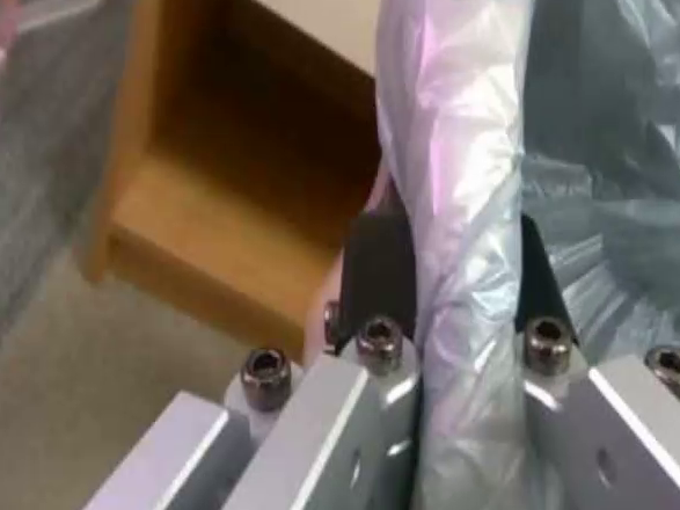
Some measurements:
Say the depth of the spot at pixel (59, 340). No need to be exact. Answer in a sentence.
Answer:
The depth of the spot at pixel (59, 340) is 20 inches.
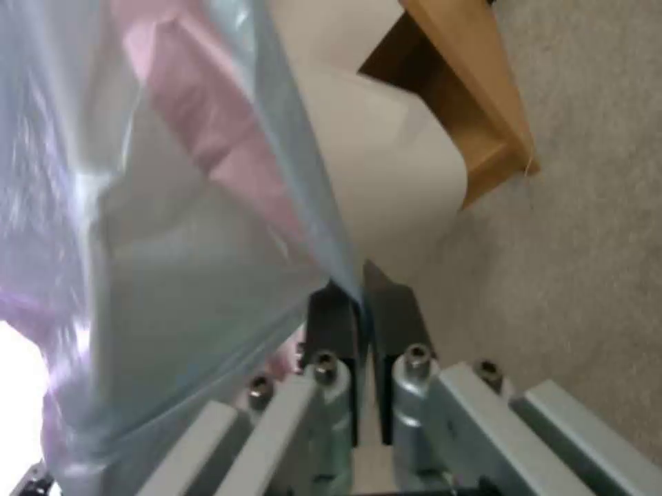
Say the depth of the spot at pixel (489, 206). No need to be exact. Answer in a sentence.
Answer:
The depth of the spot at pixel (489, 206) is 21 inches.
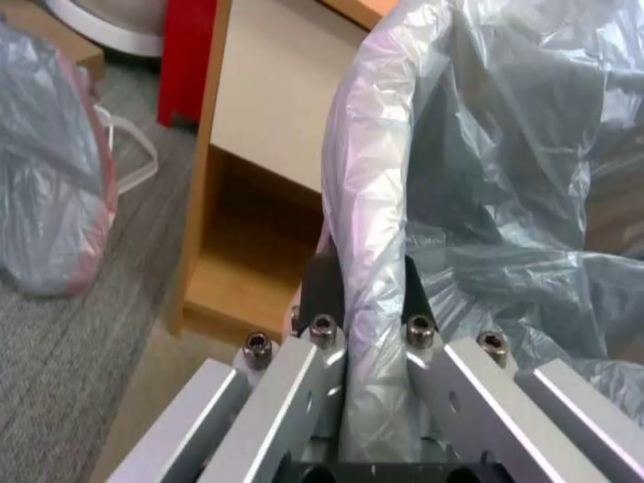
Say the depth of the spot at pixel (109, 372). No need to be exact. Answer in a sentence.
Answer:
The depth of the spot at pixel (109, 372) is 18 inches.
